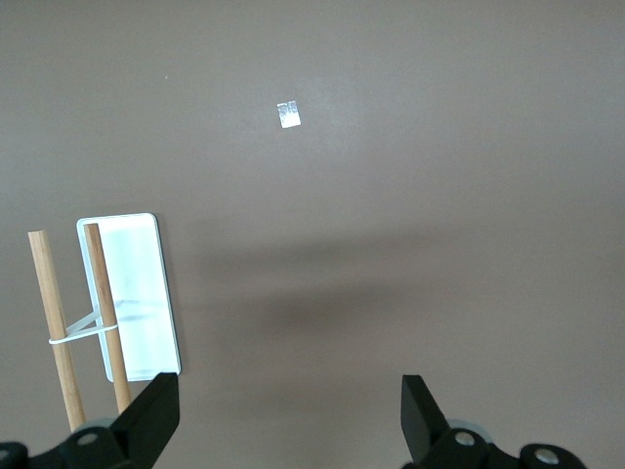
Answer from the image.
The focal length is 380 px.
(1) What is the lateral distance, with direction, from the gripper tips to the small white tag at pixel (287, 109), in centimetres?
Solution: left: 2.6 centimetres
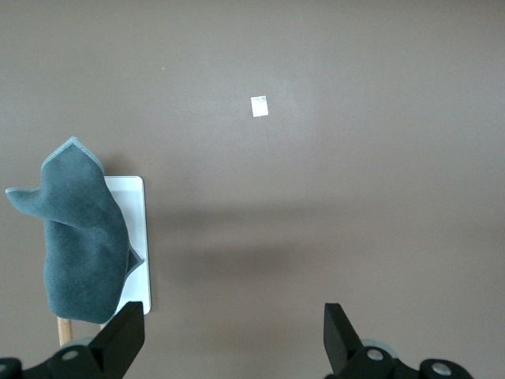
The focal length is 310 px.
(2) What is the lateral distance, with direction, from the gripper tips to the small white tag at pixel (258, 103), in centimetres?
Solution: right: 1.5 centimetres
